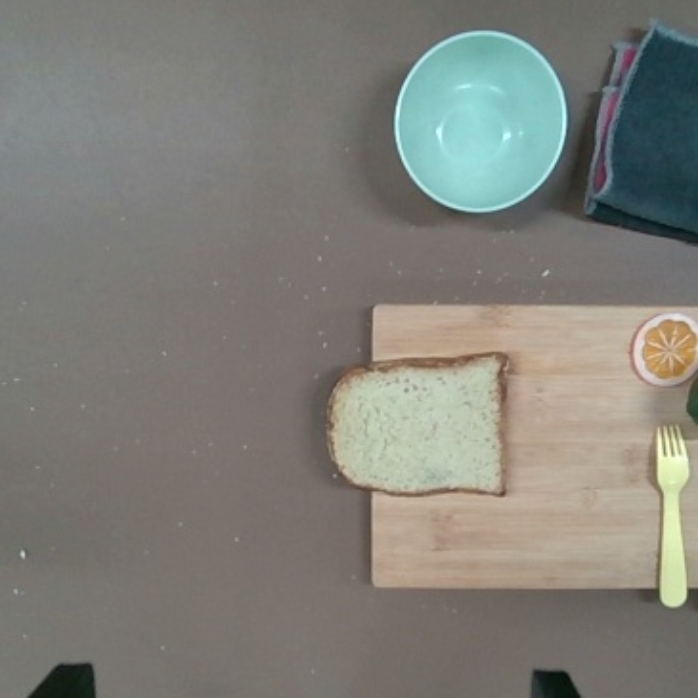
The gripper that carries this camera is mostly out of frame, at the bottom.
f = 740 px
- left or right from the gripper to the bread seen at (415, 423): right
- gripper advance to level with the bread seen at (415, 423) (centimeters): 42
